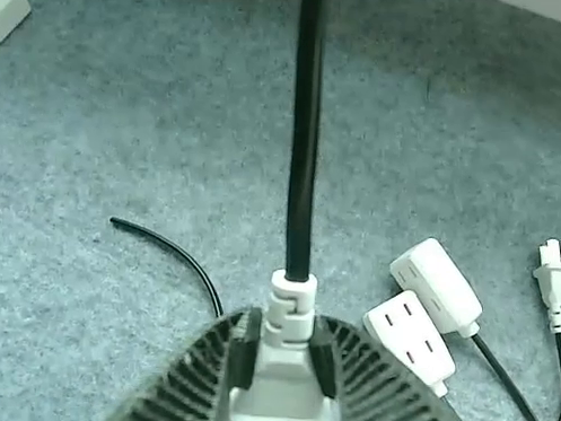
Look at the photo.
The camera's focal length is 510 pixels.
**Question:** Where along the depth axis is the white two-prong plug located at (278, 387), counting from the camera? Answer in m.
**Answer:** 0.12m

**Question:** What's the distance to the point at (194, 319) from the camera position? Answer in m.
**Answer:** 0.29m

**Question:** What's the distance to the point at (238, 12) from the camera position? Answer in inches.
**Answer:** 15in

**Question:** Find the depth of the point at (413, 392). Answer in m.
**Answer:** 0.09m

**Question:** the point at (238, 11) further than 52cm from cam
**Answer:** no

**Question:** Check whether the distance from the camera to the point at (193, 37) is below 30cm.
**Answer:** no

